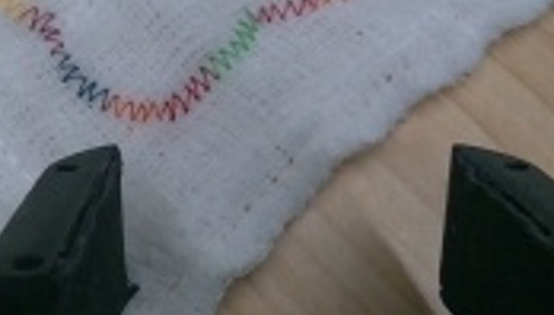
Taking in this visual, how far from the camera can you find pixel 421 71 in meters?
0.132

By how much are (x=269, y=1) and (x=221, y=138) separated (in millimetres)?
31

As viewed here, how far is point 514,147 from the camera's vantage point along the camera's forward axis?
0.130 m

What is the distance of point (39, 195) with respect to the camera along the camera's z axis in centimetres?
7.7

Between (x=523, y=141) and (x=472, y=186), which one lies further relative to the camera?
(x=523, y=141)

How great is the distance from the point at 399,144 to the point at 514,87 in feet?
0.089

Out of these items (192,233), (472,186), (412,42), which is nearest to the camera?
(472,186)

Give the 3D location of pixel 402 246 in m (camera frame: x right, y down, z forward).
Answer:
(0.021, 0.015, 0.119)

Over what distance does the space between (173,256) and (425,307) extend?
42 millimetres

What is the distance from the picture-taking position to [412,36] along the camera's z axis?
0.443ft

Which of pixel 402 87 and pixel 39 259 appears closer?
pixel 39 259

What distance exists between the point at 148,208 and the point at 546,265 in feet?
0.210

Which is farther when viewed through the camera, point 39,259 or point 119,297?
point 119,297

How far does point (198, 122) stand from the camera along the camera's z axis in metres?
0.121

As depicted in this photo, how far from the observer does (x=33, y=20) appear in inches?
4.85

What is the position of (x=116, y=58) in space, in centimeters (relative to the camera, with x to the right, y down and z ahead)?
(-2.9, -1.8, 12.3)

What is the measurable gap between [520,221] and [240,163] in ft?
0.178

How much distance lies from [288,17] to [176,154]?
3.6cm

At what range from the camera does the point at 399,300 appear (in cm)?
11.5

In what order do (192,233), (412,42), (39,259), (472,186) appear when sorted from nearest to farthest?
(39,259), (472,186), (192,233), (412,42)

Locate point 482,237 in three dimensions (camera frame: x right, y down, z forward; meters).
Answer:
(0.024, 0.009, 0.084)

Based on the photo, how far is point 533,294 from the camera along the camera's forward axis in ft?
0.242

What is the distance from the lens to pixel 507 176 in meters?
0.084
